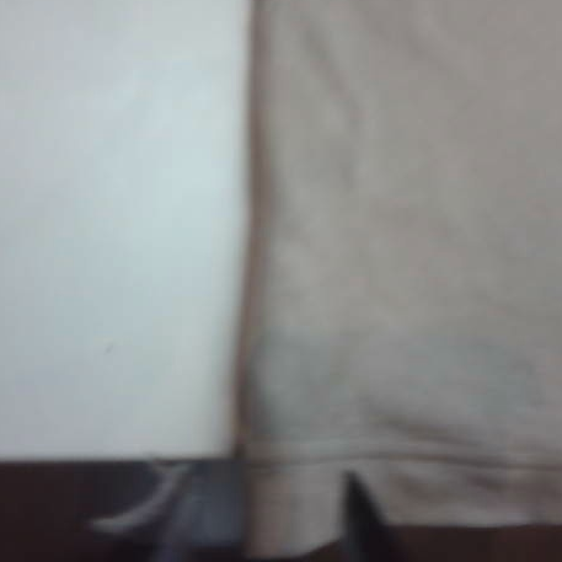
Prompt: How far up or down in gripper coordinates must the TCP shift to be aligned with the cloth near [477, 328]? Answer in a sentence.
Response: Shift 3.2 cm down.

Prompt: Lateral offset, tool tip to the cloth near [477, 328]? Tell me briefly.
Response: About 6.2 cm to the right, I think.

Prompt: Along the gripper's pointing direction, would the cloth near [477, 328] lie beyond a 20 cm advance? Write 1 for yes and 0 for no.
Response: 0

